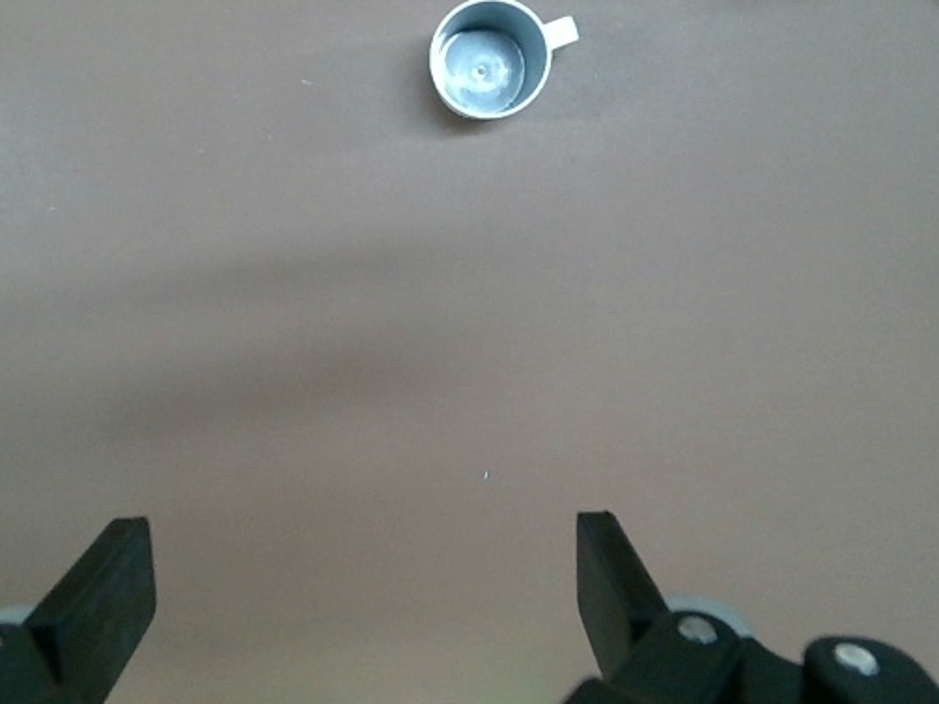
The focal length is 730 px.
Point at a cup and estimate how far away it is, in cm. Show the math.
Pixel: (491, 45)
Endpoints: (454, 109), (526, 6)
Size in pixels = sqrt((526 - 454)^2 + (109 - 6)^2) = 126 px
Physical size: about 10.0 cm
Depth = focal length * physical size / size in pixels = 730 * 10.0 / 126 = 57.9 cm
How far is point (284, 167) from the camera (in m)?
0.598
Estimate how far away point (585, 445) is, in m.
0.631
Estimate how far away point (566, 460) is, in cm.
63.4
